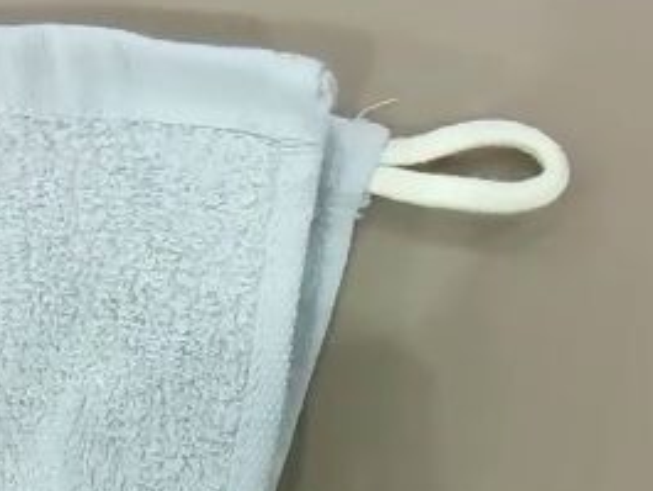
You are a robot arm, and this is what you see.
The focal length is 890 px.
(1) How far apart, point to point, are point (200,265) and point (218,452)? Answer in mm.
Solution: 37 mm
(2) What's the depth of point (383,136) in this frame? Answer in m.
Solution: 0.168 m
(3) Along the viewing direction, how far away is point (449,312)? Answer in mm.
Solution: 170 mm
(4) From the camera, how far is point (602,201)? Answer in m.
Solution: 0.167 m
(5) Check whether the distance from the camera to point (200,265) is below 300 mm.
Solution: yes
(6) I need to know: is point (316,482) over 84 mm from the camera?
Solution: yes
